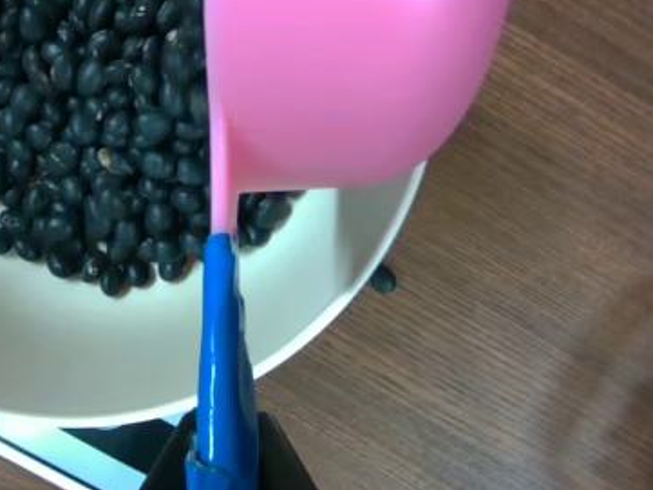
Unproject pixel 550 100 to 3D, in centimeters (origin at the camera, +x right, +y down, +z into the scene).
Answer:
(8.7, -5.7, 24.5)

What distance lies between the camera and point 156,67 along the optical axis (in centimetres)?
16.3

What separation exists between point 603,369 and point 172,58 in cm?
21.0

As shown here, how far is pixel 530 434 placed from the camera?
258 mm

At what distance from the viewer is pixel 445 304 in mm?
248

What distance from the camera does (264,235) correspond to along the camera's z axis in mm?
184

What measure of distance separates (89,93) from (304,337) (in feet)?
0.31

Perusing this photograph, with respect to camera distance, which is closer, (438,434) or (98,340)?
(98,340)

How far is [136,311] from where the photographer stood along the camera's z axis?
17.7 cm

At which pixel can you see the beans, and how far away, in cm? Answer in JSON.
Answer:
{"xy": [75, 136], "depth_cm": 16.6}

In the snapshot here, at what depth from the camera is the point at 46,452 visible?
0.21 m

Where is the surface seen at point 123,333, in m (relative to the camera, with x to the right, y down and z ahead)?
(-0.060, 0.026, 0.167)

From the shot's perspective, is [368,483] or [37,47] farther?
[368,483]

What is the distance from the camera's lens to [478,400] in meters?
0.25

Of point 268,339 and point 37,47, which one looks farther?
point 37,47

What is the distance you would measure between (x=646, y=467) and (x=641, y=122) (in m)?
0.14

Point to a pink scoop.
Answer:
(355, 47)

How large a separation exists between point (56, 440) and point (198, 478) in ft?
0.59

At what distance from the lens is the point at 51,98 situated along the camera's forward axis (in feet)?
0.54
